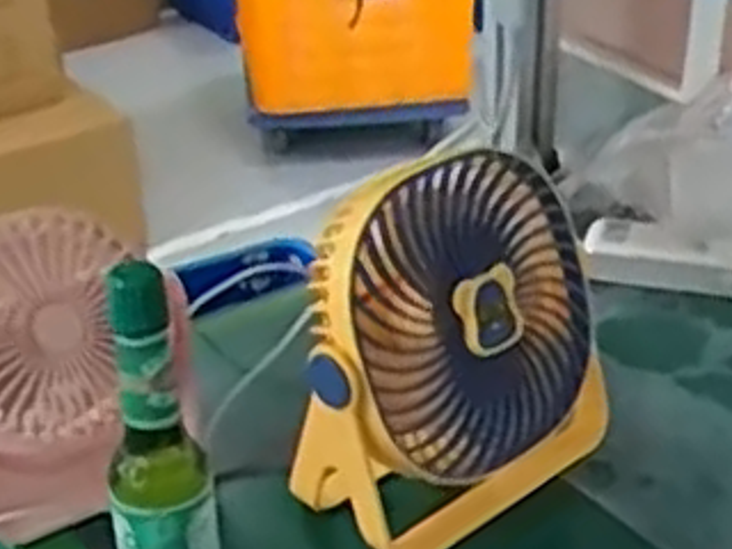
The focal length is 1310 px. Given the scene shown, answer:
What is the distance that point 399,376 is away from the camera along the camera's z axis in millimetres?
581

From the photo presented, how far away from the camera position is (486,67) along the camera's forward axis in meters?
0.878

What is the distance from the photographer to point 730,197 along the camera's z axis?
799mm

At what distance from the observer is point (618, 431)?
694mm

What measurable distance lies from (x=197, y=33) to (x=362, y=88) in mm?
543

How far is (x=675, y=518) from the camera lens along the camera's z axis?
2.154ft

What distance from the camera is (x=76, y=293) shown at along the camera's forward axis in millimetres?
607

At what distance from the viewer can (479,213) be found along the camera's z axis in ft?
2.030

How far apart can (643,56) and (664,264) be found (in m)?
0.234

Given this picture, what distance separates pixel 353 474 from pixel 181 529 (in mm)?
117

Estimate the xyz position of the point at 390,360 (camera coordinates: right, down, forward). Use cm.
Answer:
(1.1, 3.8, 57.7)

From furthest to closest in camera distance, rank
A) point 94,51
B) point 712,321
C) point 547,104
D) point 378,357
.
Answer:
point 94,51, point 547,104, point 712,321, point 378,357

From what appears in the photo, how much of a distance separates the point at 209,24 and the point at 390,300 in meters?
2.346

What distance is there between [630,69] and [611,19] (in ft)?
0.175

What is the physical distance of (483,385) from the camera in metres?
0.613

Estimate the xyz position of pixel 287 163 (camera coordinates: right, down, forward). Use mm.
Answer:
(-145, -205, 2468)

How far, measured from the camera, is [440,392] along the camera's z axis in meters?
0.598

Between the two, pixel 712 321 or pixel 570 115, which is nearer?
pixel 712 321

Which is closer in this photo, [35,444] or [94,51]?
[35,444]

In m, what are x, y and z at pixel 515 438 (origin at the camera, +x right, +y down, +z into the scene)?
(0.072, 0.079, 0.627)

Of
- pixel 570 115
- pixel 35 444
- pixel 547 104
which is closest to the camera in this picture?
pixel 35 444

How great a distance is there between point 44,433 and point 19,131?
1.387 m

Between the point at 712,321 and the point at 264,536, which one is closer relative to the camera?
the point at 264,536
